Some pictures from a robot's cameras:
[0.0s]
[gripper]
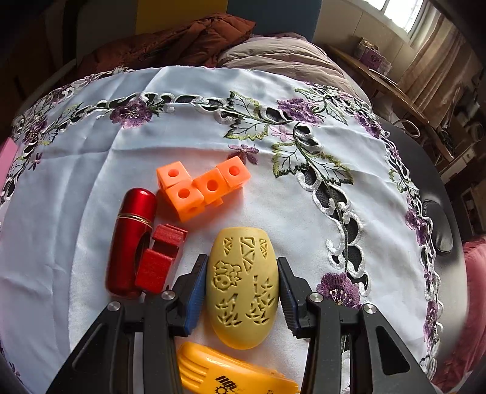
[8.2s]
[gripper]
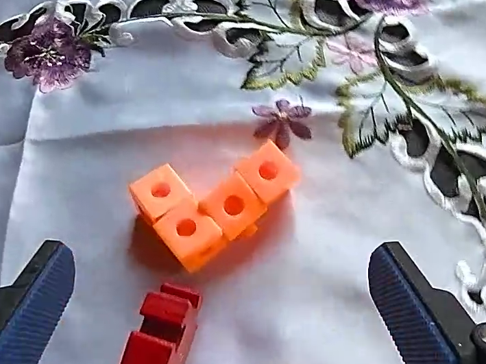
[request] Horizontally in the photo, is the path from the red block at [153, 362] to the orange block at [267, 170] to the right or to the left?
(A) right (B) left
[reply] (A) right
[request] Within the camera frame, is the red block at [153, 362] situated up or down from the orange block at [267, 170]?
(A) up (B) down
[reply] (B) down
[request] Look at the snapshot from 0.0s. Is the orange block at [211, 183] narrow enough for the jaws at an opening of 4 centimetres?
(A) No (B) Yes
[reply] (B) Yes
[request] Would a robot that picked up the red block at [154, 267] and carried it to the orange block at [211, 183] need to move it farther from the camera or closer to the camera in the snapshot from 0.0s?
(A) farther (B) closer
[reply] (A) farther
